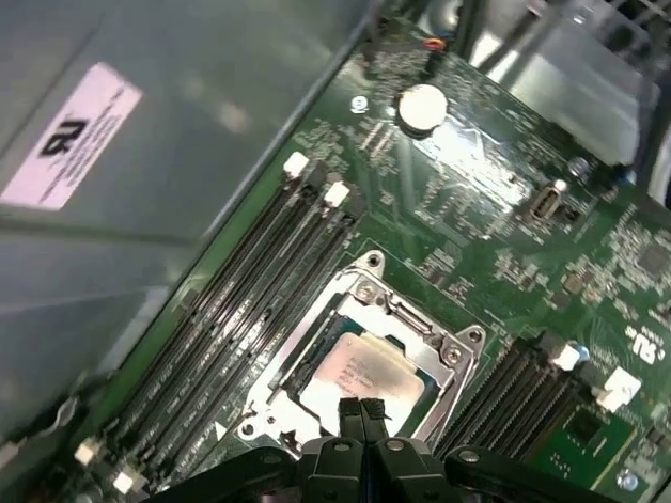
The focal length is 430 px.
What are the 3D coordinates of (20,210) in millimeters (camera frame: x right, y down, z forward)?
(-60, -8, 79)

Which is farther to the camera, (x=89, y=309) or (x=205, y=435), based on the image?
(x=205, y=435)

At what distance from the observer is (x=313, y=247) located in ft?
0.612

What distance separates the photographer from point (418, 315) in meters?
0.183

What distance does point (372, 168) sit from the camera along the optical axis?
189 millimetres

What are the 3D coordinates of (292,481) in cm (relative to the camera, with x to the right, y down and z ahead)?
(-1.1, 5.6, 10.2)

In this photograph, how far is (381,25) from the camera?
18.1 centimetres

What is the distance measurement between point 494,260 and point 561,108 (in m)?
0.082

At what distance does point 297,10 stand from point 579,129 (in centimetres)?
14.9

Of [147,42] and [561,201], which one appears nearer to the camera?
[147,42]

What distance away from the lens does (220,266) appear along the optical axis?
0.616 ft

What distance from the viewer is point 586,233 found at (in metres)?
0.187

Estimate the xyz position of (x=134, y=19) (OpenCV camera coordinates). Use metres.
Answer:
(-0.035, -0.040, 0.073)

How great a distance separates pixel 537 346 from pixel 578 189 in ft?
0.240

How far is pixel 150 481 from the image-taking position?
17.5cm

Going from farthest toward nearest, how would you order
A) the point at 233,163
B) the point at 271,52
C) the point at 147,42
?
the point at 233,163, the point at 271,52, the point at 147,42

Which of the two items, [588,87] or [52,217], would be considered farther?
[588,87]

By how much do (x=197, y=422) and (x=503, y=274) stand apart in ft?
0.497

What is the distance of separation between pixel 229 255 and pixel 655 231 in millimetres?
190

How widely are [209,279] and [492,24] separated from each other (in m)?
0.181

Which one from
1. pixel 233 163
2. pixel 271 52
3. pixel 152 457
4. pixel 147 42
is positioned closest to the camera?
pixel 147 42

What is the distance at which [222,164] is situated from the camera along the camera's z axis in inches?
5.92

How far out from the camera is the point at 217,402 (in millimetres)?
188
